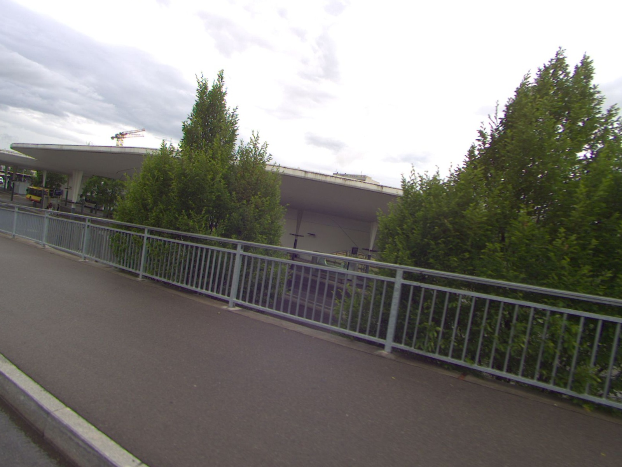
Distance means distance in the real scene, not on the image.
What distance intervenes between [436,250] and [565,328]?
4.68ft

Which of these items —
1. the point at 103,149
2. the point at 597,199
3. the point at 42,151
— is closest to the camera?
the point at 597,199

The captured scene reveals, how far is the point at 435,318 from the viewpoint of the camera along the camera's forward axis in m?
4.33

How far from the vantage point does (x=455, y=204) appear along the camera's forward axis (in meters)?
4.41

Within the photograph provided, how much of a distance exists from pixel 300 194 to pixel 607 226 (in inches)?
571

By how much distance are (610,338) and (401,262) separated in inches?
83.3

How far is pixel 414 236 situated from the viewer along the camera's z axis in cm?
480

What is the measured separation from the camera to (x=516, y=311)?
385 centimetres

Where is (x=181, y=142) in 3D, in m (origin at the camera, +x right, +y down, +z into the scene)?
(-2.61, -1.75, 7.66)

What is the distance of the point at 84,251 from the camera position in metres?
8.59

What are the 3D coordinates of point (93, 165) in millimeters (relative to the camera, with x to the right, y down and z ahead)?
(-13669, -4125, 23755)

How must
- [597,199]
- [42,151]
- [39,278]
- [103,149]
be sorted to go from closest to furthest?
[597,199], [39,278], [103,149], [42,151]

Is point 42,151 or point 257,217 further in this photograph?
point 42,151

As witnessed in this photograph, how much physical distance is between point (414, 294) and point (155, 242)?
15.8 ft

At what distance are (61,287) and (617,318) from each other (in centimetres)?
716

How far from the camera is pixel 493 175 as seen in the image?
17.4 feet

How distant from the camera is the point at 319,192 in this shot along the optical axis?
17176mm

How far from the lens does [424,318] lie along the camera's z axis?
4306mm

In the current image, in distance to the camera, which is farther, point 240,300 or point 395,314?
point 240,300

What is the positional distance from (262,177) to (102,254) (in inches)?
155

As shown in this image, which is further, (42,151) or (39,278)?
(42,151)

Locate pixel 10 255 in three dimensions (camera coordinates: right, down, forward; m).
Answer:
(-6.95, 0.48, 8.63)

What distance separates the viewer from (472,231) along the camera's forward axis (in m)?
4.37
